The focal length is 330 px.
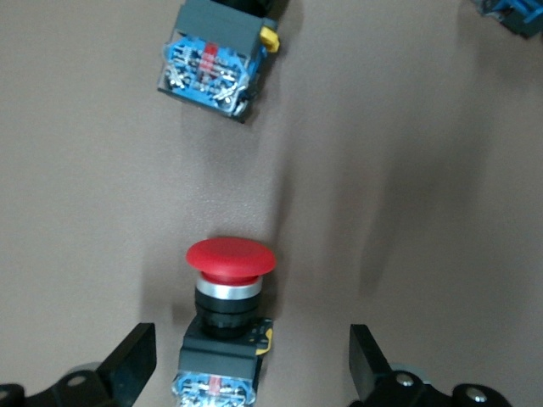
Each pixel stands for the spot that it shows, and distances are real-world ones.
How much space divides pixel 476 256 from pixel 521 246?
0.021 metres

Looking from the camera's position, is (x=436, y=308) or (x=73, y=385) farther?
(x=436, y=308)

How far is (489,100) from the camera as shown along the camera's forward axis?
15.2 centimetres

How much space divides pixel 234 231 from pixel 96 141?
82mm

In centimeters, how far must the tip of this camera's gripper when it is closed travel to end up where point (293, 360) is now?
2.6

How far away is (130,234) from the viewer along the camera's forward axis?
0.542 feet

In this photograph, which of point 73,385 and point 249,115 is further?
point 249,115

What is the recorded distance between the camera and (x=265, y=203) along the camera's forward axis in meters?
0.161

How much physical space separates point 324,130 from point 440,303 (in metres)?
0.102

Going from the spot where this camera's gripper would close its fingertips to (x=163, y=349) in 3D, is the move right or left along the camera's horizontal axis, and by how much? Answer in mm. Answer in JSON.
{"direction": "left", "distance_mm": 47}

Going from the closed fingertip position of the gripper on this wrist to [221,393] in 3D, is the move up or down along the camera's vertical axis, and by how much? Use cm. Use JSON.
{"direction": "down", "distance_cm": 1.8}

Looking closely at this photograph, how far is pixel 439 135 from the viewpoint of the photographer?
0.154 m

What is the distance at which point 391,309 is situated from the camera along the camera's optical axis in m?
0.162

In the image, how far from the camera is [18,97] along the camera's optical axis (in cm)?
16.2

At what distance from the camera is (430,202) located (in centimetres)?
15.7

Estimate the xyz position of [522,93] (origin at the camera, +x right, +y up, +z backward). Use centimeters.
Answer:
(11.5, 5.3, -15.1)

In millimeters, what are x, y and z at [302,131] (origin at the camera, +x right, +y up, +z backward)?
(14, 36, -157)

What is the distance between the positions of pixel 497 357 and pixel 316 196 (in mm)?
120

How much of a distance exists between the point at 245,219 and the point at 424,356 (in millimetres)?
113

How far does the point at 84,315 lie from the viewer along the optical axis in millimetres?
170

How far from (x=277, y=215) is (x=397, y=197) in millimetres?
59

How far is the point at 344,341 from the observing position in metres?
0.165

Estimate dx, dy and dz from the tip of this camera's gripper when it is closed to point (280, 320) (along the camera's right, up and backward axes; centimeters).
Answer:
(1.3, 0.5, -0.1)

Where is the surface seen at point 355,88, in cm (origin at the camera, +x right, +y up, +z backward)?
(3.9, 5.6, -15.5)
